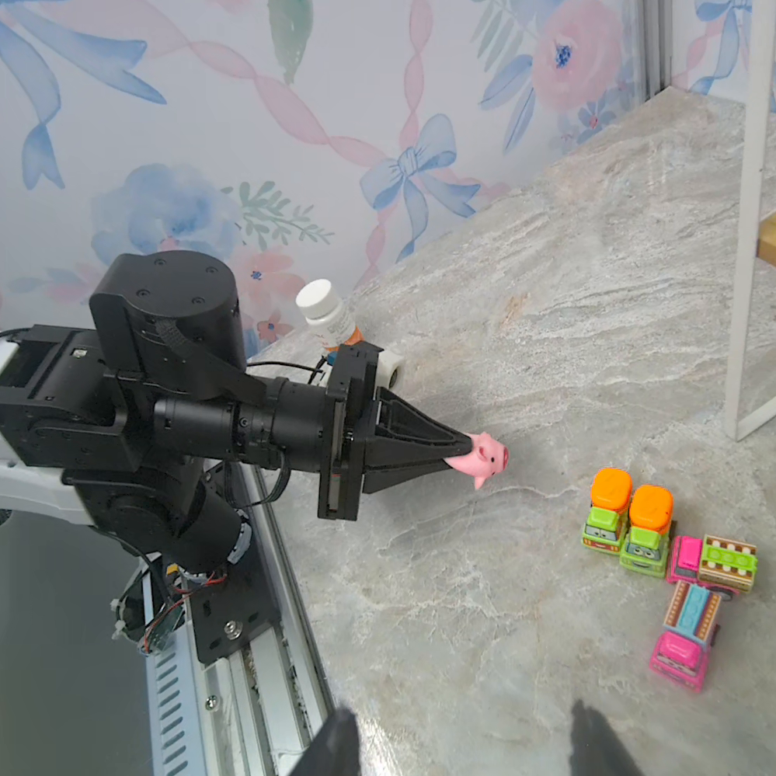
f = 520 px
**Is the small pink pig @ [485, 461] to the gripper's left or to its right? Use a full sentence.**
Compared with the jaws, the small pink pig @ [485, 461] is off to the right.

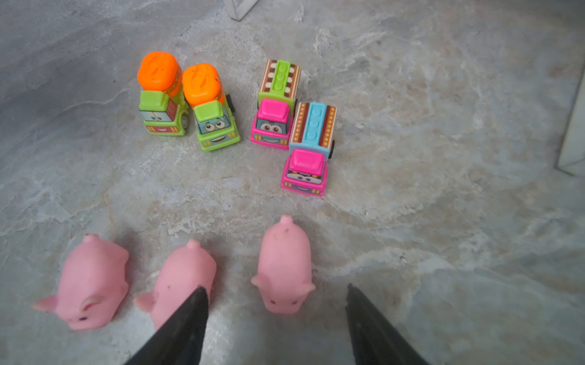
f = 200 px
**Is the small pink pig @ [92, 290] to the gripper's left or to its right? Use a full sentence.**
Compared with the jaws, the small pink pig @ [92, 290] is off to the left.

